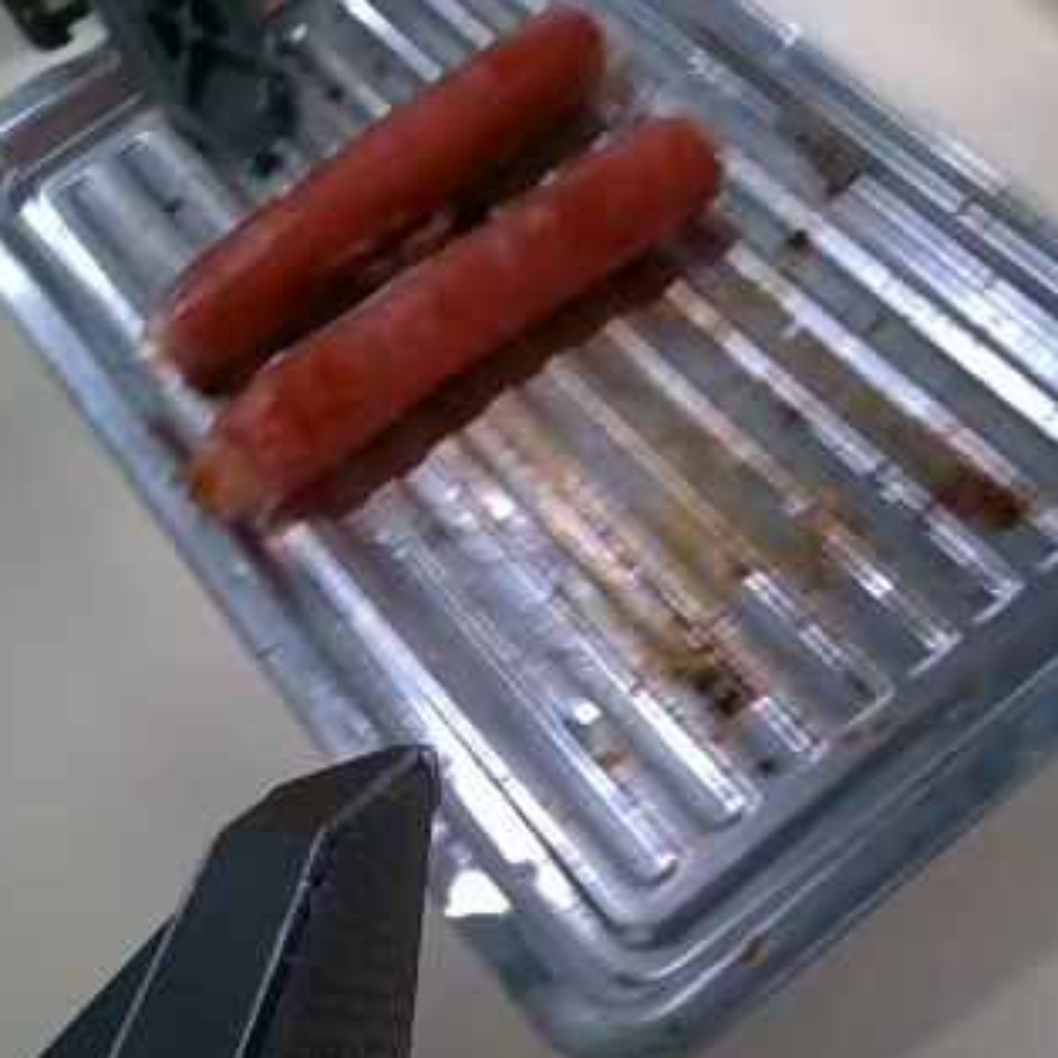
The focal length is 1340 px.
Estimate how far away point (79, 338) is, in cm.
27.7
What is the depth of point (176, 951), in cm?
6.9
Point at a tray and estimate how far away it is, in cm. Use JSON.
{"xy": [881, 493], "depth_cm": 23.4}
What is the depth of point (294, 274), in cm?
25.6
